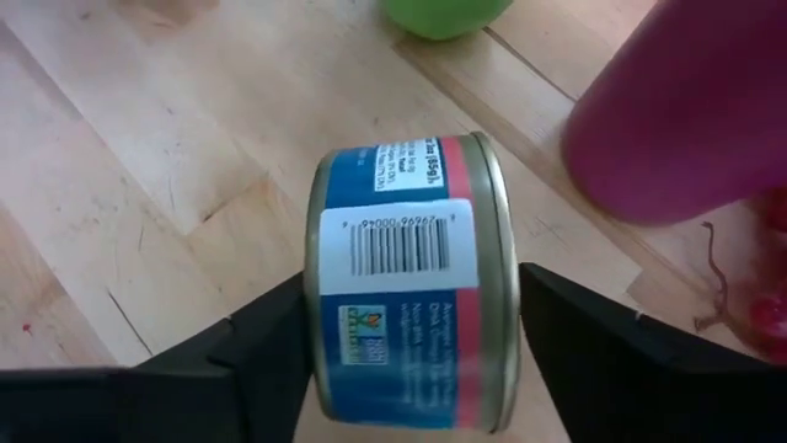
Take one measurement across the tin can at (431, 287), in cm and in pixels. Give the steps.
Actual size ≈ 4.4 cm
Edge pixels: (307, 303), (518, 277)
Size in the image = sqrt((518 - 307)^2 + (303 - 277)^2) = 213 px
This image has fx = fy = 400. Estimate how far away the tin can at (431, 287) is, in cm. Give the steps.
Depth = focal length * actual size / size in the image = 400 * 4.4 / 213 = 8.3 cm
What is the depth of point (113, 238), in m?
0.17
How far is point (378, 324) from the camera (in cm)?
8.2
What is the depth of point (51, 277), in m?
0.16
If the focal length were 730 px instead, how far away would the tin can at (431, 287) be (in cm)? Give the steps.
Depth = focal length * actual size / size in the image = 730 * 4.4 / 213 = 15.1 cm
